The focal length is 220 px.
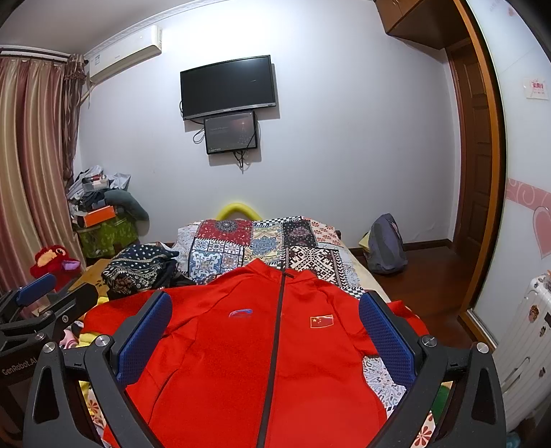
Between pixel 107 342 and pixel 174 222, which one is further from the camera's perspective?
pixel 174 222

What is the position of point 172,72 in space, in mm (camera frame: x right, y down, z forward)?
(-833, -1282, 1389)

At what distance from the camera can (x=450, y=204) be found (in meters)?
1.684

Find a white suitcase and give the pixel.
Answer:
(530, 339)

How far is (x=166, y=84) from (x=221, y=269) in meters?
1.627

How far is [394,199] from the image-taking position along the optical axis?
1700 millimetres

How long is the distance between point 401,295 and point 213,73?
2087 mm

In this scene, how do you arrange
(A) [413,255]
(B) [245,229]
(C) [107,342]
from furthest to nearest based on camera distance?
(A) [413,255] → (B) [245,229] → (C) [107,342]

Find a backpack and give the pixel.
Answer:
(384, 244)

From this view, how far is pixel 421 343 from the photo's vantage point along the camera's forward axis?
0.064 meters

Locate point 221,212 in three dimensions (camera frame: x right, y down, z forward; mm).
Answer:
(-438, -98, 1774)

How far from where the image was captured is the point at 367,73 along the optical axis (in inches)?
54.01

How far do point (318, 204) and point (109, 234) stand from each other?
1.702 metres

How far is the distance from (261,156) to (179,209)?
2.725 feet

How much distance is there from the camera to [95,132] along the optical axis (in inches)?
60.06

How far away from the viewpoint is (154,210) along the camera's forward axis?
178.6cm

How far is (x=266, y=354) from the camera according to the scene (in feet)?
1.281

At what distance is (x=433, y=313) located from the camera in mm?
1045
